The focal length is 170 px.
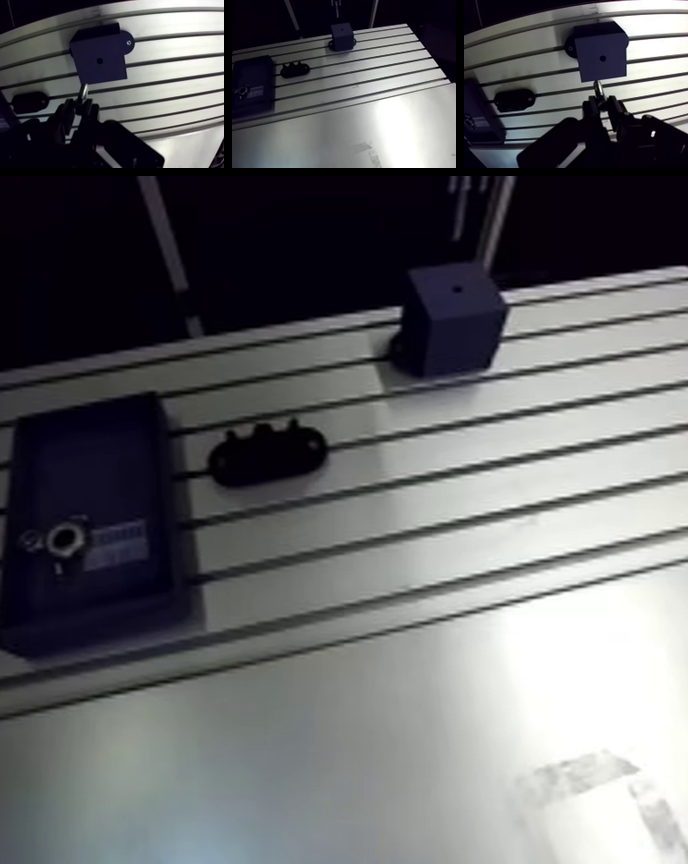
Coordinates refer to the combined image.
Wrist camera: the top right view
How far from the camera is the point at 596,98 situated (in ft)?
0.56

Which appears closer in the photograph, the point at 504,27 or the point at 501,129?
the point at 504,27

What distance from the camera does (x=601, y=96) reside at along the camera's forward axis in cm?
18.0

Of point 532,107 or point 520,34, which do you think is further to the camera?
point 532,107

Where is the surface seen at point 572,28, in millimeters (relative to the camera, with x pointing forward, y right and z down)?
(296, -5, -99)

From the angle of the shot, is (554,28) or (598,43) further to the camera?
(554,28)

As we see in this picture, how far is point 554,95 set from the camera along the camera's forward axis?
378 mm

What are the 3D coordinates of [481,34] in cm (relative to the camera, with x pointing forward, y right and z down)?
(29.0, -18.4, -9.8)

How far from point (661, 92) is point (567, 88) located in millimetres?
226

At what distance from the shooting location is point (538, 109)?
0.40m

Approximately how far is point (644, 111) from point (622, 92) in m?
0.10

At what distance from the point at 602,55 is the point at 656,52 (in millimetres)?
149

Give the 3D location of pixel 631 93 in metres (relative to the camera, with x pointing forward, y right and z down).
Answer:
(0.381, 0.126, 0.022)

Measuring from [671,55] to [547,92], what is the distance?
0.956 ft

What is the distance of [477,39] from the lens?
29.4 cm

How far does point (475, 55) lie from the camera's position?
1.027ft

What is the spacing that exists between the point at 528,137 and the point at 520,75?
205mm

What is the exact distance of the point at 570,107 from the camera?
405 mm

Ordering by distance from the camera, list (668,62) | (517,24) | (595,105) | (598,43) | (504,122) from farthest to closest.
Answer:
1. (504,122)
2. (668,62)
3. (517,24)
4. (598,43)
5. (595,105)

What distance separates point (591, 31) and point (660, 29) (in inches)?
5.90

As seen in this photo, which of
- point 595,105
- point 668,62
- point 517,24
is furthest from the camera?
point 668,62

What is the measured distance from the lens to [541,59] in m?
0.33

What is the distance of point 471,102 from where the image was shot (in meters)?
0.38
